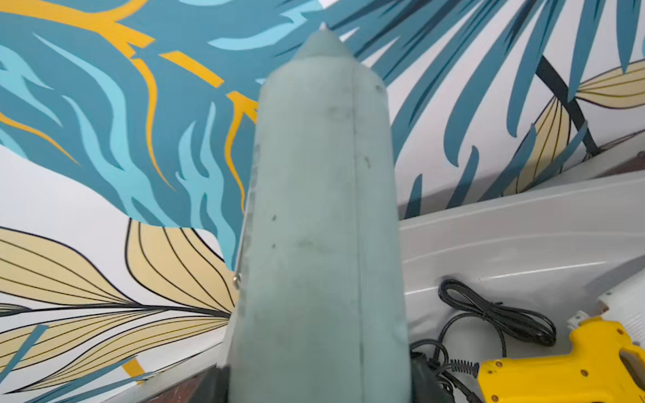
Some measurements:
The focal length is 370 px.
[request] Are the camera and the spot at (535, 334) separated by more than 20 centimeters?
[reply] yes
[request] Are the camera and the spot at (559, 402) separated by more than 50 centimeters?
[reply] no
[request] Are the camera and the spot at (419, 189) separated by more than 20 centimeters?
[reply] yes
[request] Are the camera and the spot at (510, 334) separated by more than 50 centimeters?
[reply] no
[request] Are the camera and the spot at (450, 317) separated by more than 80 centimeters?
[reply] no
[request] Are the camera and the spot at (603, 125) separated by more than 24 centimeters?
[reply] yes
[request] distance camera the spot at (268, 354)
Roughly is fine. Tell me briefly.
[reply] Approximately 8 centimeters.
